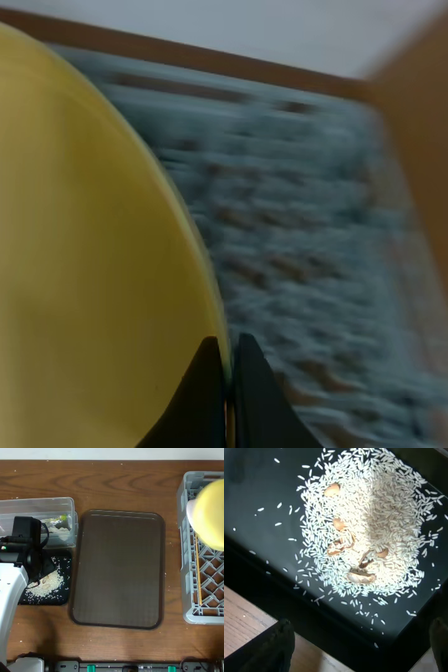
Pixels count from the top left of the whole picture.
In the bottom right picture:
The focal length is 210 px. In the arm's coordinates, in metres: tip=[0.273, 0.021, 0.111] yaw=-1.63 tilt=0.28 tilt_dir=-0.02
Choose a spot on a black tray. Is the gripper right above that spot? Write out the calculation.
Black tray: at (234, 476)
Where the gripper would land: (360, 568)
Offset right in the image ≈ -0.120 m
Offset up in the image ≈ 0.086 m
Image right, in the arm's axes = (cos(yaw), sin(yaw)) = (cos(-1.63), sin(-1.63)) = (-0.059, -0.998)
Image up, in the arm's axes = (-sin(yaw), cos(yaw)) = (0.998, -0.059)
Move = offset right * image right + offset up * image up = -0.120 * (-0.059, -0.998) + 0.086 * (0.998, -0.059) = (0.093, 0.115) m
Goal = tip + move = (0.273, 0.021) + (0.093, 0.115) = (0.366, 0.136) m
Distance to move = sqrt(0.093^2 + 0.115^2) = 0.148 m
Lined up (within 0.02 m)? 0.148 >= 0.02, so no
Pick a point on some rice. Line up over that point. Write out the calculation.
Rice: at (371, 522)
Where the gripper would land: (360, 568)
Offset right in the image ≈ 0.010 m
Offset up in the image ≈ 0.045 m
Image right, in the arm's axes = (cos(yaw), sin(yaw)) = (cos(-1.63), sin(-1.63)) = (-0.059, -0.998)
Image up, in the arm's axes = (-sin(yaw), cos(yaw)) = (0.998, -0.059)
Move = offset right * image right + offset up * image up = 0.010 * (-0.059, -0.998) + 0.045 * (0.998, -0.059) = (0.044, -0.013) m
Goal = tip + move = (0.273, 0.021) + (0.044, -0.013) = (0.317, 0.008) m
Distance to move = sqrt(0.044^2 + (-0.013)^2) = 0.046 m
Lined up to begin with (within 0.02 m)? 0.046 >= 0.02, so no
